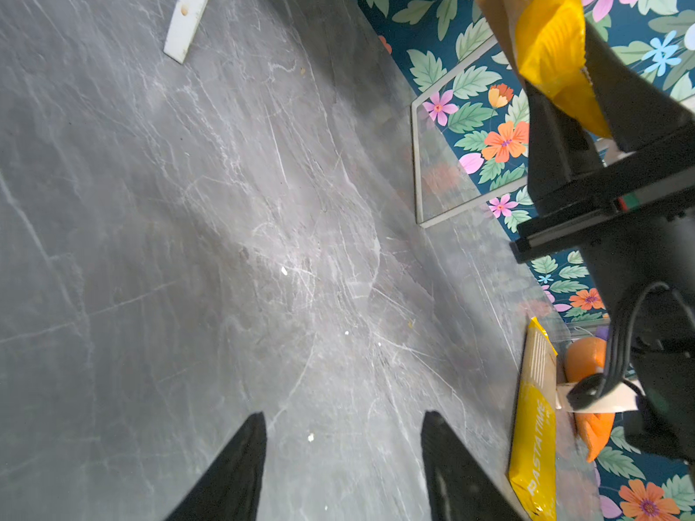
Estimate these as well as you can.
Ignoring sideways offset, the yellow pack near (531, 474) is ahead of the fingertips along the approach axis by 13.8cm.
In the plane perpendicular to the gripper's axis, the tool must move to align with the yellow pack near (531, 474) by 21.9cm to the right and 27.4cm down.
